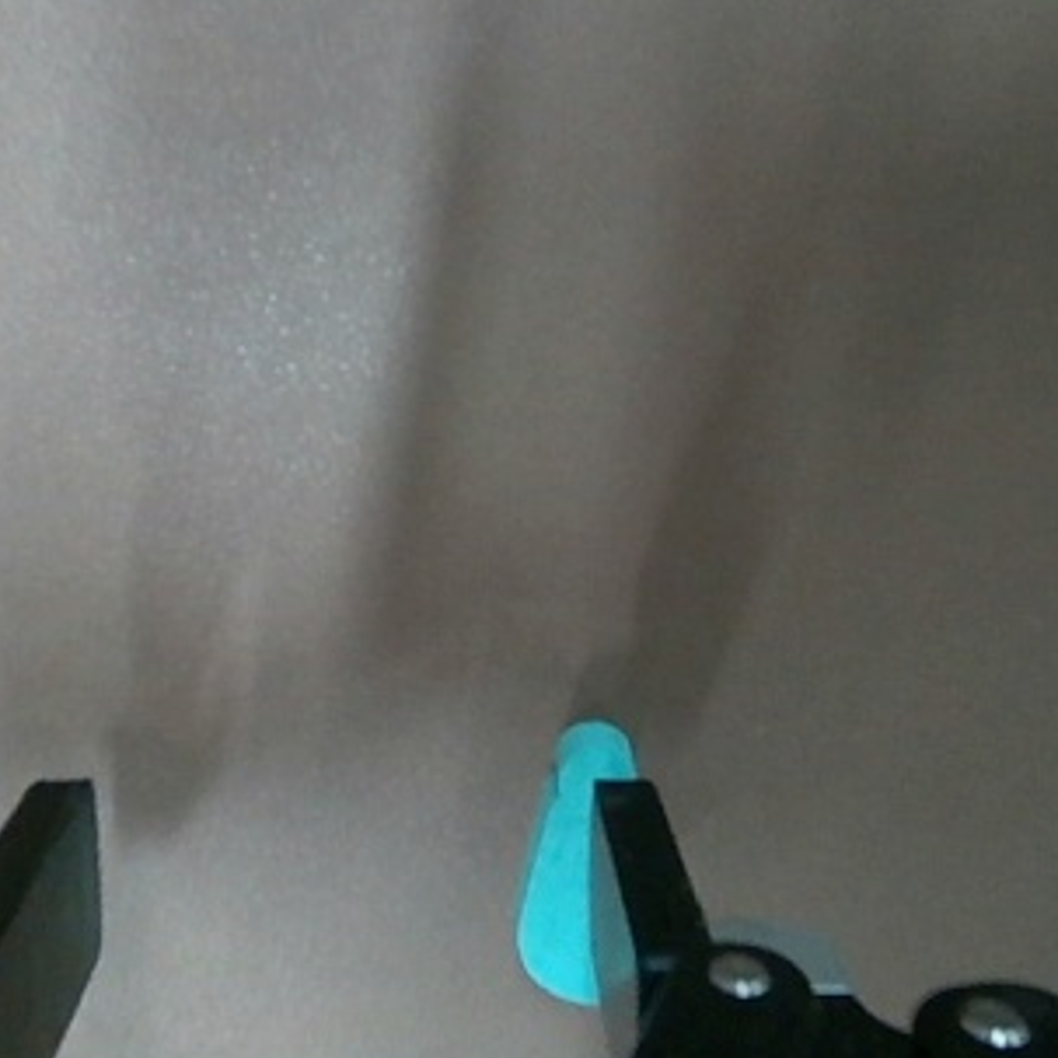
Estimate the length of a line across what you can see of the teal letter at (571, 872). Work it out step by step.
Actual size: about 3.3 cm
Edge pixels: (551, 994), (597, 722)
Size in pixels = sqrt((597 - 551)^2 + (994 - 722)^2) = 276 px
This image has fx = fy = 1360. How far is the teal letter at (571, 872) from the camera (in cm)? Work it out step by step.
Distance = focal length * actual size / size in pixels = 1360 * 3.3 / 276 = 16.3 cm
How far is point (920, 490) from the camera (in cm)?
16.0
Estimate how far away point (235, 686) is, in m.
0.168
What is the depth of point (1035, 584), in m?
0.161
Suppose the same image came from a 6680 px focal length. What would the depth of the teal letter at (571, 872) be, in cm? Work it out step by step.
Distance = focal length * actual size / size in pixels = 6680 * 3.3 / 276 = 79.9 cm
